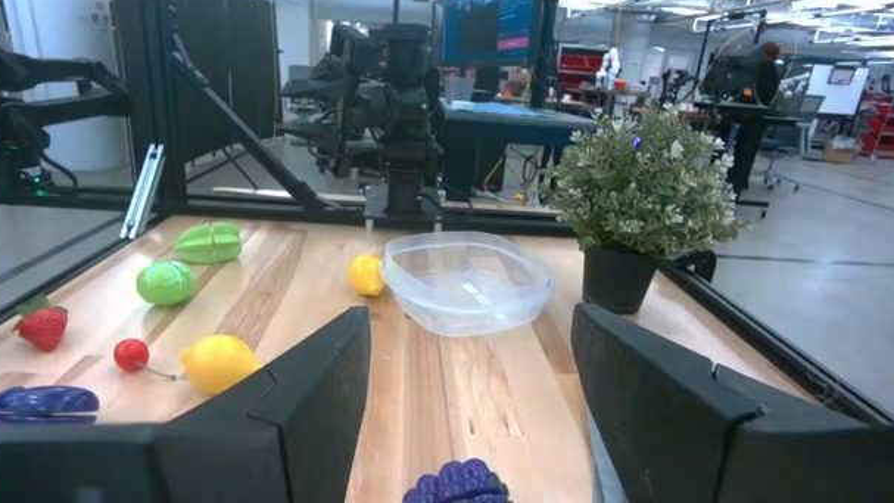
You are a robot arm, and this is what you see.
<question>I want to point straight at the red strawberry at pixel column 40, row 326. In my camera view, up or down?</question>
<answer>down</answer>
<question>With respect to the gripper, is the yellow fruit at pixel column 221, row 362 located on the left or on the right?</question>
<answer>left</answer>
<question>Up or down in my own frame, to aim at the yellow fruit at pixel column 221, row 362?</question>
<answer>down</answer>
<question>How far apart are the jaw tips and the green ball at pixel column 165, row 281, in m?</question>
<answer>0.44 metres</answer>
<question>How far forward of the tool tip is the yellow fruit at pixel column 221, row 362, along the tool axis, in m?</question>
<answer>0.20 metres</answer>
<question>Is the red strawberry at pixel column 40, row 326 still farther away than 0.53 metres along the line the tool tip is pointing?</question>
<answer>no</answer>
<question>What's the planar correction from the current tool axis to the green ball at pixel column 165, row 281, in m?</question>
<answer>left 0.26 metres, then down 0.14 metres</answer>
